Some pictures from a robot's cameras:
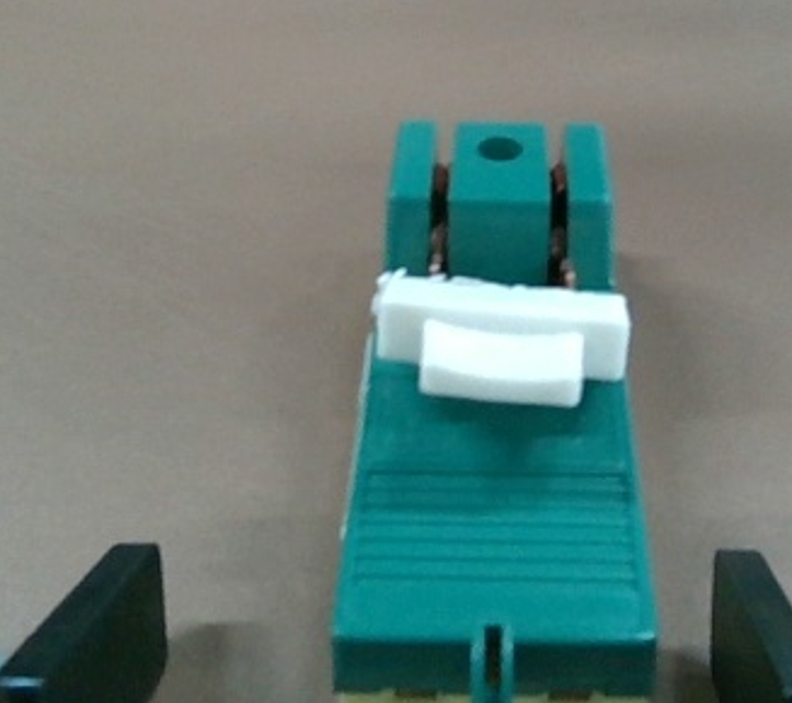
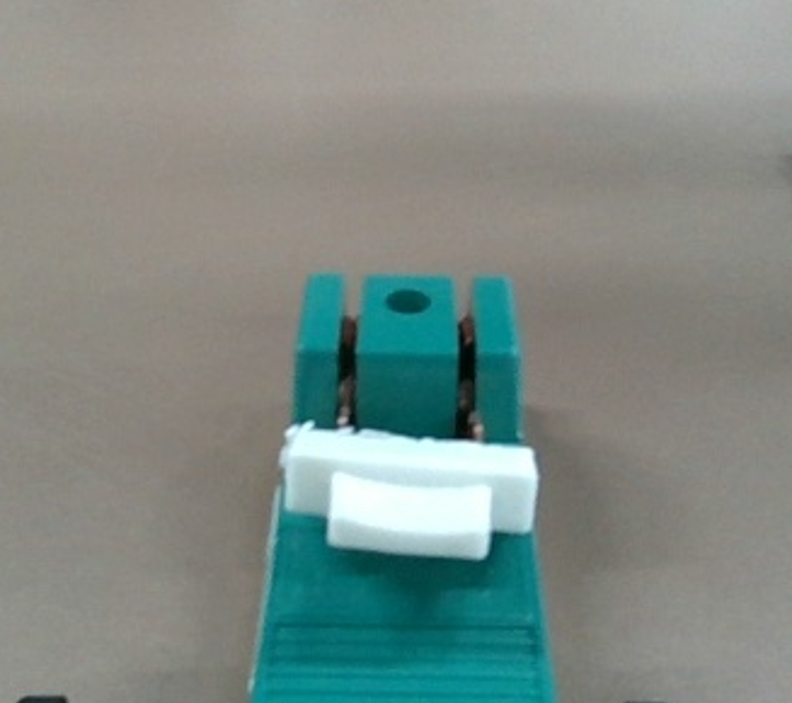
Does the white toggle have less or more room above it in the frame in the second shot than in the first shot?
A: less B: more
B: more

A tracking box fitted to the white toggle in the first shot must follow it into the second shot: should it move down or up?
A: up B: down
B: down

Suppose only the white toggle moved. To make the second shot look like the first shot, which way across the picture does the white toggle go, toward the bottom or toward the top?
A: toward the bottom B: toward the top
B: toward the top

